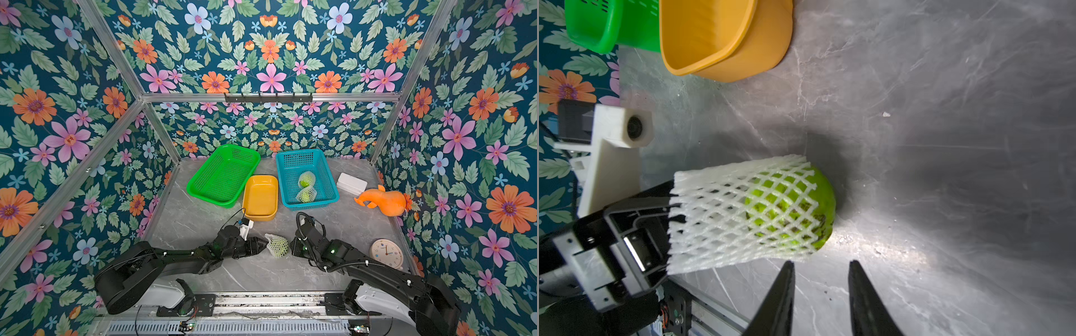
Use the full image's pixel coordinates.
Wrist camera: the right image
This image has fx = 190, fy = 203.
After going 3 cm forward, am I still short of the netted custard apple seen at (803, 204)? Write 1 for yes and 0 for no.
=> 1
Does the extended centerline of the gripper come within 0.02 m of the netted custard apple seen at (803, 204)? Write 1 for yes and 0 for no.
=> 1
